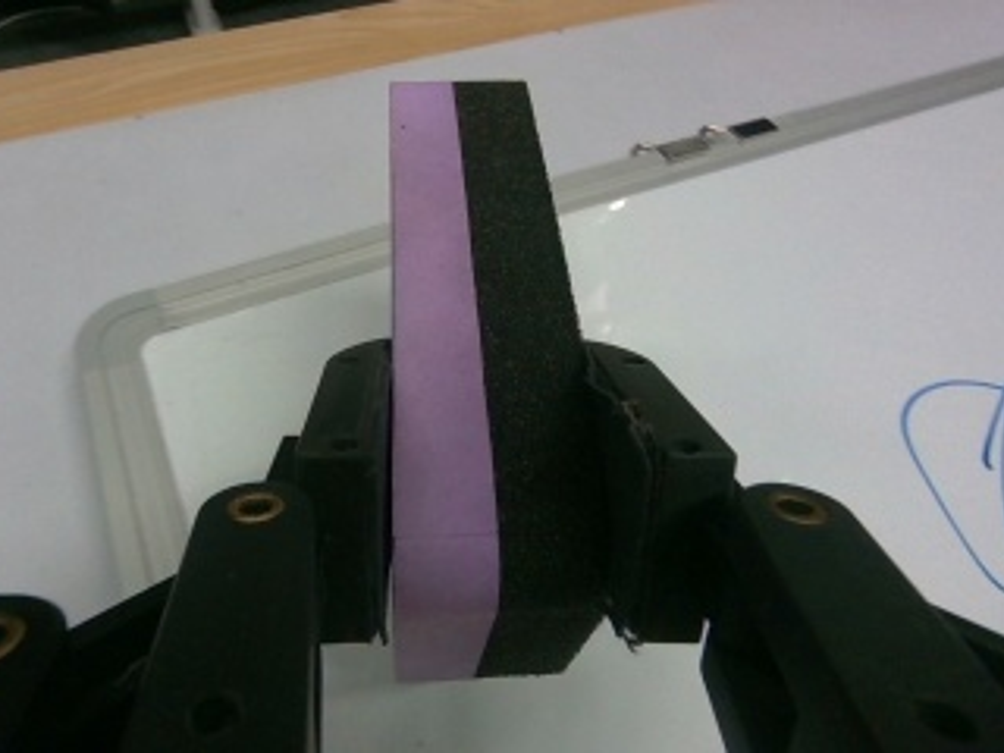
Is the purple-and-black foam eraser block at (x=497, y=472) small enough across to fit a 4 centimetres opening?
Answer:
Yep
